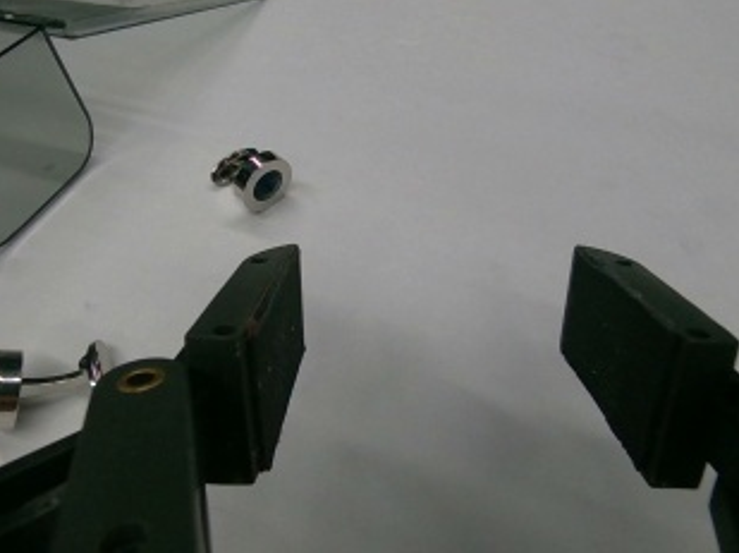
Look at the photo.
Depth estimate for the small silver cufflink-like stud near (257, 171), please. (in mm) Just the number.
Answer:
148
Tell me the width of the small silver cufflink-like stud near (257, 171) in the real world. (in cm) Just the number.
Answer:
2
